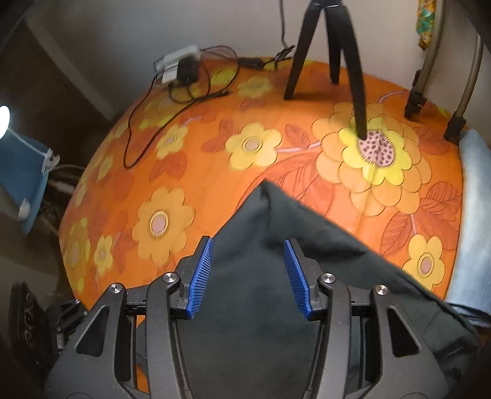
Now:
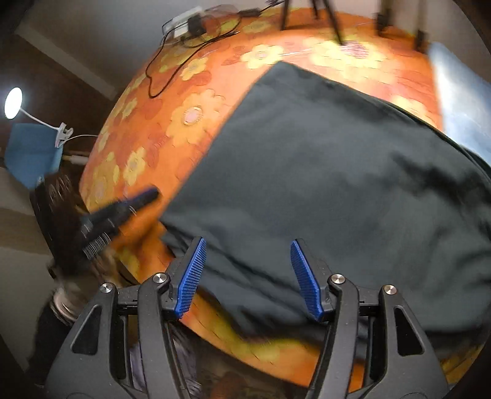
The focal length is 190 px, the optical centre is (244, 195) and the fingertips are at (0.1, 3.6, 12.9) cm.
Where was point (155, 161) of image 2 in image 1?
[121, 263]
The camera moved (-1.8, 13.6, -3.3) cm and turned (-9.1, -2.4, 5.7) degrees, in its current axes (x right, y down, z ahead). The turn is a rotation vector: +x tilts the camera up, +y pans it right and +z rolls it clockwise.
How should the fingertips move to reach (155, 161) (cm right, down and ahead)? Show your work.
In image 1: (121, 263)
Lens distortion: too large to triangulate
Depth ≈ 27.9 cm
Right of the camera ≈ -14.3 cm
Down from the camera ≈ -5.4 cm
Offset = (right, down, depth) − fingertips = (-14.3, -5.4, 27.9) − (0.1, 3.6, 12.9) = (-14.4, -9.0, 15.0) cm
If I closed now, would that point be between the fingertips? no
